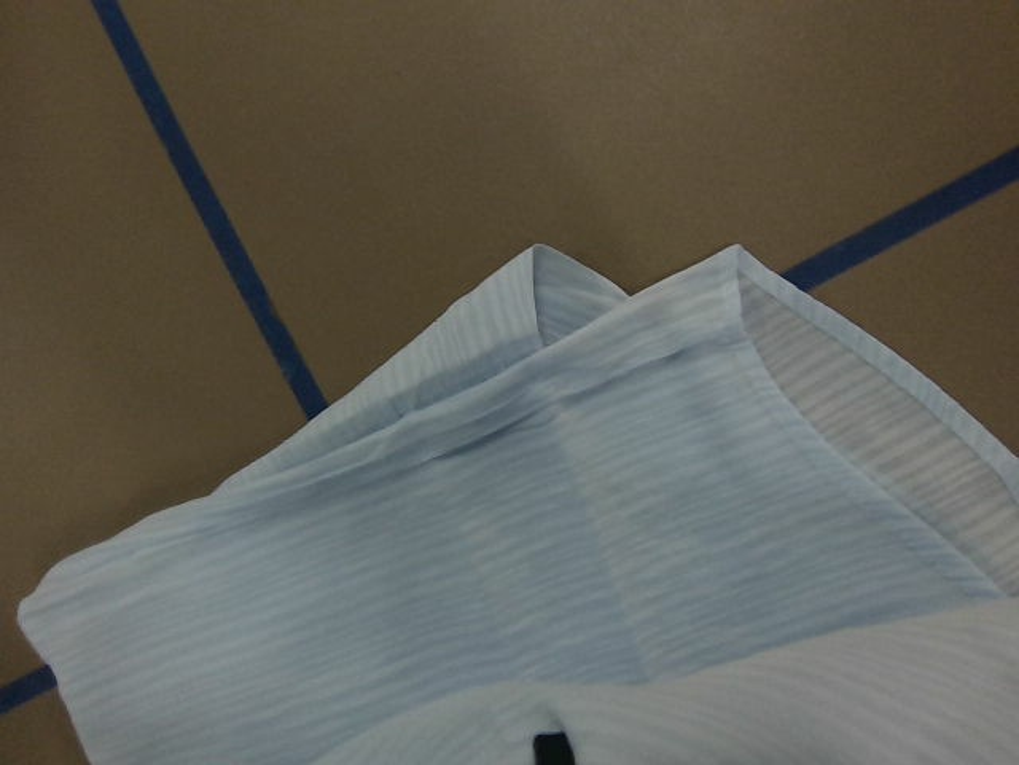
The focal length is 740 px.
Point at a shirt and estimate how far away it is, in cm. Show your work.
Pixel: (526, 542)
Opposite edges: (29, 598), (933, 384)
Span in pixels = √((933 - 29)² + (598 - 384)²) = 929 px
Actual span ≈ 33.9 cm
Distance from the camera = focal length × actual span / span in pixels = 740 × 33.9 / 929 = 27.0 cm
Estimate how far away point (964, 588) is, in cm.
23.7
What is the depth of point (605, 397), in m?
0.251
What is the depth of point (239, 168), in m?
0.280
